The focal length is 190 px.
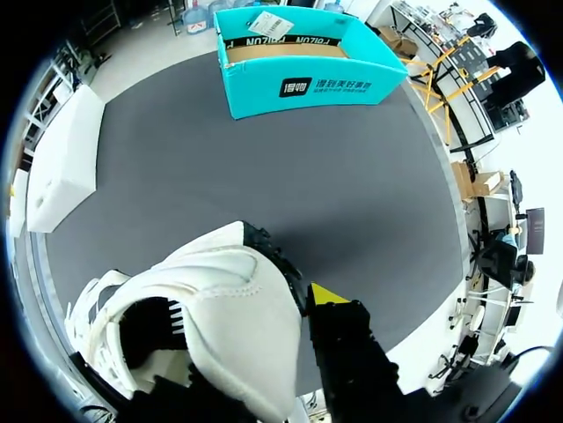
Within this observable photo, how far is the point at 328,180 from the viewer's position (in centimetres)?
36.8

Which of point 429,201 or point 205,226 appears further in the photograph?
point 429,201

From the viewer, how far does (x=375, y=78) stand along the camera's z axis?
29.5cm

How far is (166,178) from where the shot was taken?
299mm

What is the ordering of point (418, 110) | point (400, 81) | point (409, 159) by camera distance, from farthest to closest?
point (418, 110)
point (409, 159)
point (400, 81)

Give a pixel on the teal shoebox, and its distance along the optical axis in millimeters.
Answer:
[299,62], 221 millimeters

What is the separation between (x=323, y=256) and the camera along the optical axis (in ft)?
1.158

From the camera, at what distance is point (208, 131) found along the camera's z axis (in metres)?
0.324

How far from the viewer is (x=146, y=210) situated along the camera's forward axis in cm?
28.5

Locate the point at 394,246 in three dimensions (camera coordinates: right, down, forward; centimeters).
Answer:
(23.8, 7.0, 39.2)

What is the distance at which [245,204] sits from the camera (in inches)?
12.99

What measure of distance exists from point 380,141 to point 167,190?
19.80 inches

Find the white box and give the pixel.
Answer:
(62, 159)

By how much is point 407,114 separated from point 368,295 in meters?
0.560

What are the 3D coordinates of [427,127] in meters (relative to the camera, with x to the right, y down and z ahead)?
(0.477, -0.320, 0.476)

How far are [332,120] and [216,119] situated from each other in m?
0.262

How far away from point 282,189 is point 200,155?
0.181 metres

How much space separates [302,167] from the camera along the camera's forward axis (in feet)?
1.175

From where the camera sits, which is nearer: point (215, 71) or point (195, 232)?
point (195, 232)
